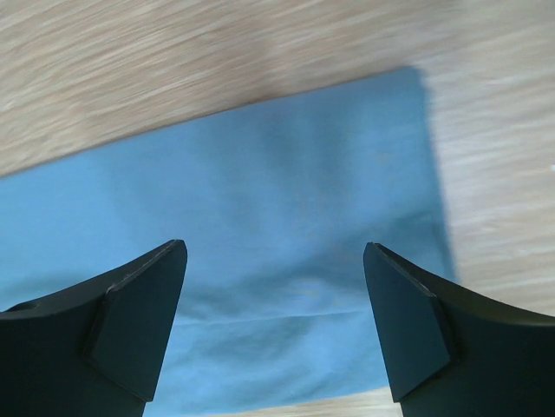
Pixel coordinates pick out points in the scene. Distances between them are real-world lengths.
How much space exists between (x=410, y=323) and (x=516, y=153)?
15.5 centimetres

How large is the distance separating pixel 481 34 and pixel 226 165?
16.4cm

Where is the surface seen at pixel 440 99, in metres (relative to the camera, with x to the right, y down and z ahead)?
(0.092, -0.062, 0.193)

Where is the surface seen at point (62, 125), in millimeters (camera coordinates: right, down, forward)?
(-152, -58, 236)

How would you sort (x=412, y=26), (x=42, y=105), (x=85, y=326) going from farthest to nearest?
(x=42, y=105)
(x=412, y=26)
(x=85, y=326)

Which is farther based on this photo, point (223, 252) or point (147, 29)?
point (223, 252)

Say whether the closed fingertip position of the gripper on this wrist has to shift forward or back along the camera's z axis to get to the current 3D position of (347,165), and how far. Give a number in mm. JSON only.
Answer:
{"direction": "forward", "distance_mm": 65}

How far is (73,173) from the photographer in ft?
0.808

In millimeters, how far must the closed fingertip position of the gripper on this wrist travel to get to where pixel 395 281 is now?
57

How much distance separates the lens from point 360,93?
0.198 meters

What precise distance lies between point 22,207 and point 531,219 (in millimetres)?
360

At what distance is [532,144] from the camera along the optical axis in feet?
0.634

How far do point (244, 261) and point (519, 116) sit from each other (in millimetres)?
194

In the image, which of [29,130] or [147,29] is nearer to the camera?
[147,29]

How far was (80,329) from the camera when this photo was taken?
7.2cm

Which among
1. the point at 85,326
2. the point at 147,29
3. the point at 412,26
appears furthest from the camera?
the point at 147,29

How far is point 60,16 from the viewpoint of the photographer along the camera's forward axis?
21.1cm

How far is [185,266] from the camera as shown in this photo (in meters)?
0.152

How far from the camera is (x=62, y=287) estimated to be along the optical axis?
0.930ft

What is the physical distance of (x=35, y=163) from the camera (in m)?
0.249

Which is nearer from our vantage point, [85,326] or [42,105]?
[85,326]

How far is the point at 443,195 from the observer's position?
0.211 m

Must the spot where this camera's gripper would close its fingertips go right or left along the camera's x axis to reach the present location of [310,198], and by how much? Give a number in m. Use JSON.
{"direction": "right", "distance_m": 0.023}

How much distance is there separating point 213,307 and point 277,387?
9.1 centimetres

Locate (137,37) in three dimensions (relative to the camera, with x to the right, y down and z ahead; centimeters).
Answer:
(-8.7, -10.5, 20.8)

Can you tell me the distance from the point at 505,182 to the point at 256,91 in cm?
16.0

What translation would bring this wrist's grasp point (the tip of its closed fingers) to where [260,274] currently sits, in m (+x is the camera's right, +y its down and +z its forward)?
(-0.011, 0.031, 0.101)
